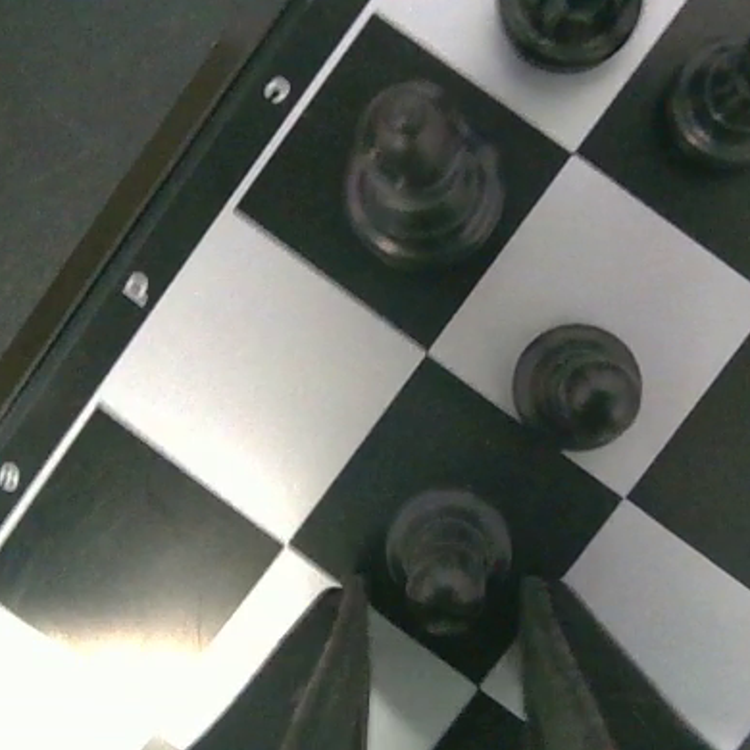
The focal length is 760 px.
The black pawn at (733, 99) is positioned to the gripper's right.
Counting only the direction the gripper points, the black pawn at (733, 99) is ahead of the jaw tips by 1.7cm.
